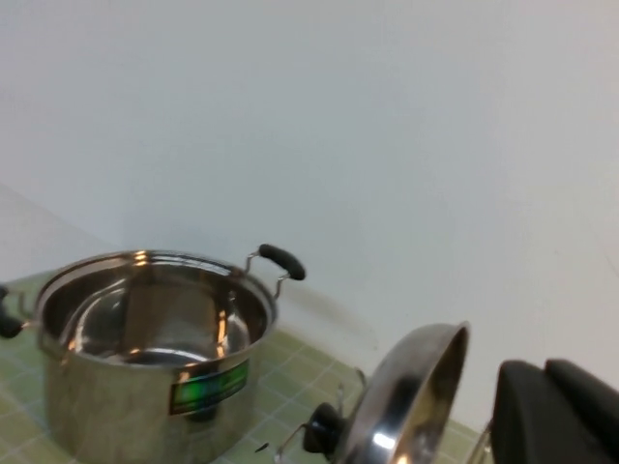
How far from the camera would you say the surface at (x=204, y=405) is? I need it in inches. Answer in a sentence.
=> The range from the camera to the surface at (x=204, y=405) is 20.2 in.
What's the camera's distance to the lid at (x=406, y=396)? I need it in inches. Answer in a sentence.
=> The lid at (x=406, y=396) has a depth from the camera of 14.4 in.
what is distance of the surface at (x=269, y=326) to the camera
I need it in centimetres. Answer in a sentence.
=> Along the camera's viewing axis, the surface at (x=269, y=326) is 55.6 cm out.
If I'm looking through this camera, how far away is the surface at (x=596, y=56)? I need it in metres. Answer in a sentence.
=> The estimated depth of the surface at (x=596, y=56) from the camera is 0.481 m.
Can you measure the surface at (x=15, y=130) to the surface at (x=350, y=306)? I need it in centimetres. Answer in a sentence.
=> distance from the surface at (x=15, y=130) to the surface at (x=350, y=306) is roughly 70.4 cm
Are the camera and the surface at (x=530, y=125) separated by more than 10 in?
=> Yes.
